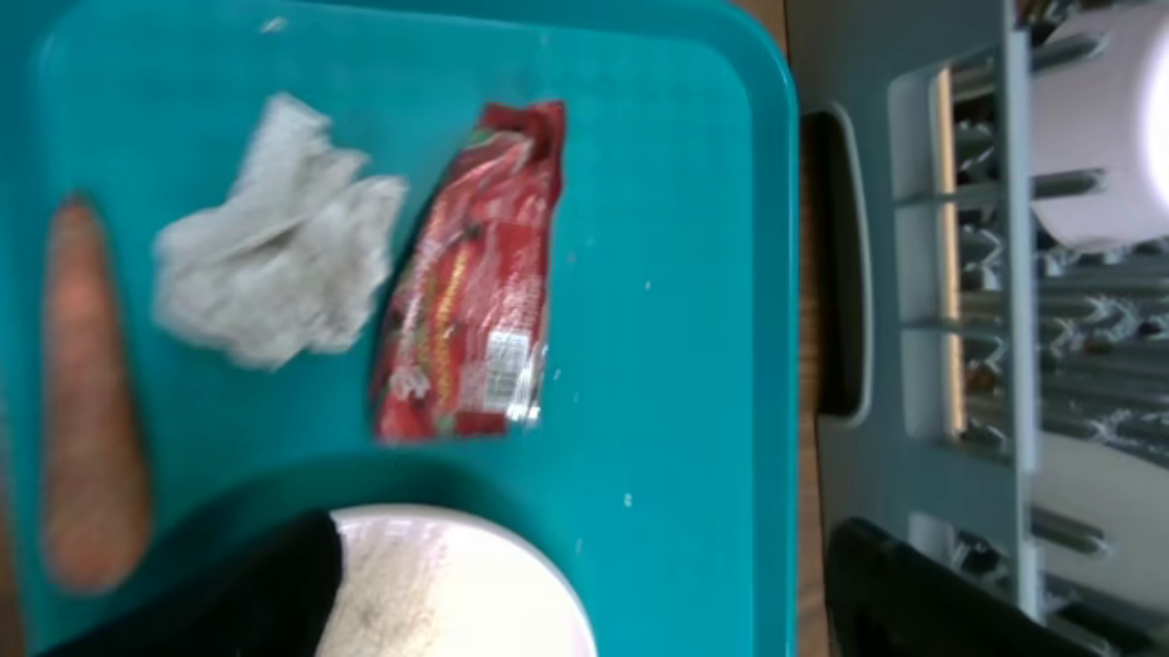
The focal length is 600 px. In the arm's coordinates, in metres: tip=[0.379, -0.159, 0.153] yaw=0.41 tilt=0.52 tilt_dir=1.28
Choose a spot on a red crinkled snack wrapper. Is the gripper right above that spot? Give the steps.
Red crinkled snack wrapper: pixel (461, 358)
Going straight down, the gripper lands at: (458, 398)
Error right in the picture ≈ 0.001 m
Error up in the picture ≈ 0.015 m
Picture right, in the arm's axes = (cos(yaw), sin(yaw)) = (cos(0.41), sin(0.41)) = (0.917, 0.399)
Picture up, in the arm's axes = (-sin(yaw), cos(yaw)) = (-0.399, 0.917)
Move = error right · picture right + error up · picture up = 0.001 · (0.917, 0.399) + 0.015 · (-0.399, 0.917) = (-0.005, 0.014) m
Goal = tip + move = (0.379, -0.159) + (-0.005, 0.014) = (0.374, -0.145) m
Distance to move = √((-0.005)² + 0.014²) = 0.015 m
Lined up (within 0.02 m)? 0.015 < 0.02, so yes
